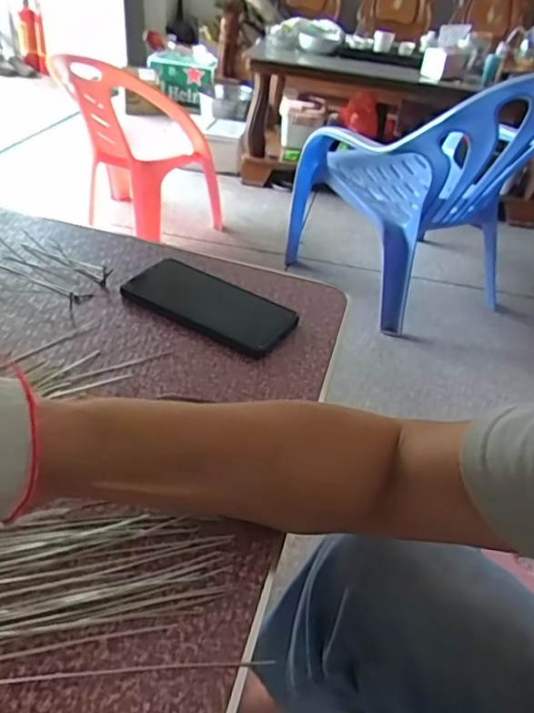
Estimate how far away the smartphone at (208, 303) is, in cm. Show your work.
Opposite edges: (133, 276), (284, 340)
Actual size across the view ≈ 15.9 cm
Apparent size = √((284 − 133)² + (340 − 276)²) = 164 px
Focal length ≈ 590 px
Depth = focal length × actual size / apparent size = 590 × 15.9 / 164 = 57.2 cm
